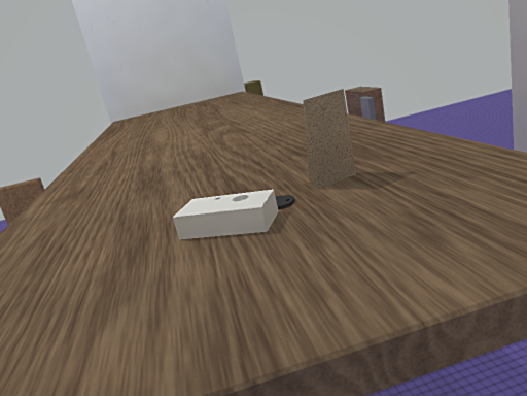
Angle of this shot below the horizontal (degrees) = 18
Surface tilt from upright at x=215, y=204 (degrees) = 89
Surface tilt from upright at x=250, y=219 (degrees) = 0
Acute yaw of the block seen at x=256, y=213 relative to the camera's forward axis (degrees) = 71
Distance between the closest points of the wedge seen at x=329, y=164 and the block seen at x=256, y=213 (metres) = 0.057
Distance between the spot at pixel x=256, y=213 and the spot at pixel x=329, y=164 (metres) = 0.112
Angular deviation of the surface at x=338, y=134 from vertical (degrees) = 0
